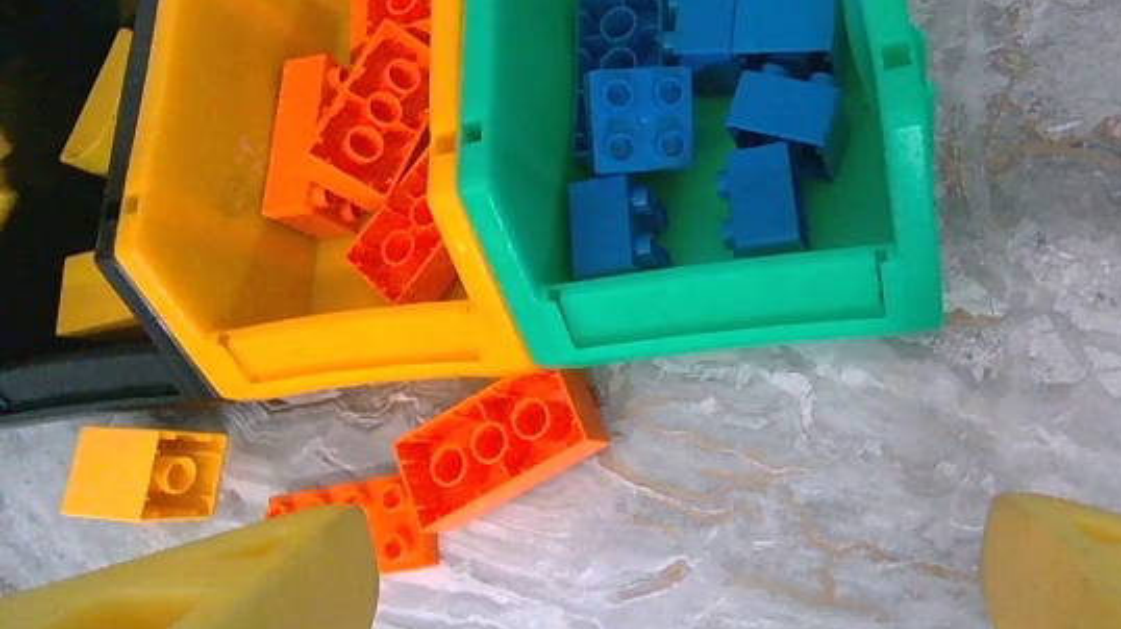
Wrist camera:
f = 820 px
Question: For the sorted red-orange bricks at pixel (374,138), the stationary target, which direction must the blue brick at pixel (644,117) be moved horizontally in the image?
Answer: left

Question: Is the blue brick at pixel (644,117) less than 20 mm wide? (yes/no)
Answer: No.

